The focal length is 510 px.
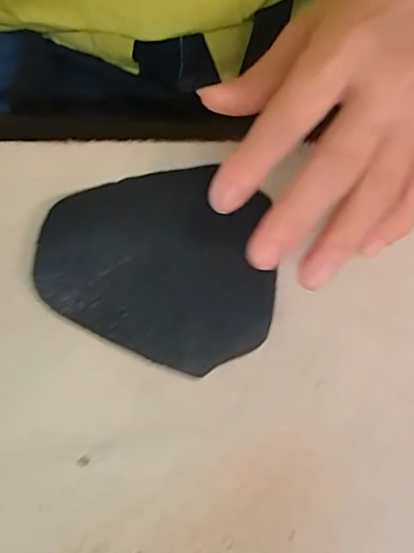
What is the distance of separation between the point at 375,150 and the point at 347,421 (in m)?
0.107

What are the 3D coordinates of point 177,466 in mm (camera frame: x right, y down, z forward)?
(-11, 70, 216)

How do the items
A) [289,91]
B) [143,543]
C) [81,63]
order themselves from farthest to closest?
[81,63] → [143,543] → [289,91]

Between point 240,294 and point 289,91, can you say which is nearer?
point 289,91

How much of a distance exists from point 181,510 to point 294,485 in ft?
0.143

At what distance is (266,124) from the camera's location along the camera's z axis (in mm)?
190

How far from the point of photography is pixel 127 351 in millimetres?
221

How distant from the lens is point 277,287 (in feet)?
0.727

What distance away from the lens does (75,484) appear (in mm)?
215

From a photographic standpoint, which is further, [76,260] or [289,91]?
[76,260]

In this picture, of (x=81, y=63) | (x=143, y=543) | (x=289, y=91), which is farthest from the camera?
(x=81, y=63)

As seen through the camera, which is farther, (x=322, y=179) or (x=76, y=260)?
(x=76, y=260)

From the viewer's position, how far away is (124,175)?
0.775 ft

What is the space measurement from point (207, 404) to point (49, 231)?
0.098 metres

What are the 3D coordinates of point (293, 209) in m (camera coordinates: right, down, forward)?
(0.033, -0.026, 0.189)

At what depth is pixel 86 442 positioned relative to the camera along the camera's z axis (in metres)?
0.217

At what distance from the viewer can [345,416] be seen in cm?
21.6

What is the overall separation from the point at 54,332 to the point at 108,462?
55 millimetres

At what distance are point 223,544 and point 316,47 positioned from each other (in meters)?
0.189

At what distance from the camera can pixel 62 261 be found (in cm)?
22.5

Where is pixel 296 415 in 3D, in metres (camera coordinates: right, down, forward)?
(0.036, 0.053, 0.218)

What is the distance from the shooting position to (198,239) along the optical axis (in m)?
0.227

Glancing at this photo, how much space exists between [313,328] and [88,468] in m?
0.103
